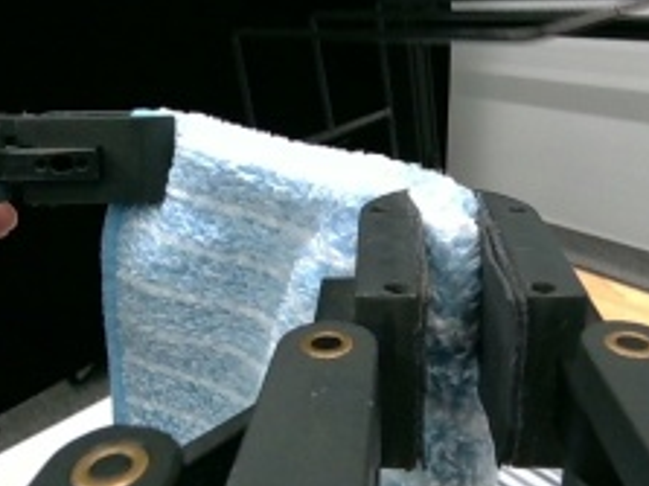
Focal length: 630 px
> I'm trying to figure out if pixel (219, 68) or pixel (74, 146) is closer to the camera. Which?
pixel (74, 146)
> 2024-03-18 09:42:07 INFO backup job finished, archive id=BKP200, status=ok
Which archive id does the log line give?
BKP200
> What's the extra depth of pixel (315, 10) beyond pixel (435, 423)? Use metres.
1.386 meters
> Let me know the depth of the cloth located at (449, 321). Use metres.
0.096 meters
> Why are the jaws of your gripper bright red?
They aren't red; they're black.
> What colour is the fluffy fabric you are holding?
It is light blue with paler, whitish stripes.
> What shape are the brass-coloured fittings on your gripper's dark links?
They are round rings with a hole in the middle.
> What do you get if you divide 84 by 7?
Dividing 84 by 7 gives 12.
